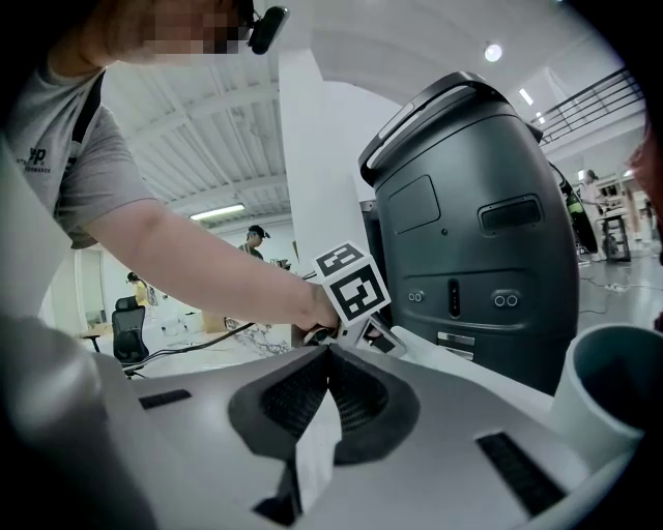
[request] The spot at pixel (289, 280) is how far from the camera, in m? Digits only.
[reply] 0.200
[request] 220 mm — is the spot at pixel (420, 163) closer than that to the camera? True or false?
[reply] False
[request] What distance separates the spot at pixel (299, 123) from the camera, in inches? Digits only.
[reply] 20.1
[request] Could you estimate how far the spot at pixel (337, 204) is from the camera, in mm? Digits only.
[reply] 508
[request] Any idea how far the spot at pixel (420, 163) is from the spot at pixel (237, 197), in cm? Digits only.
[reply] 326.5
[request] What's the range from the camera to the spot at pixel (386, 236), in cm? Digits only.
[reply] 49.6
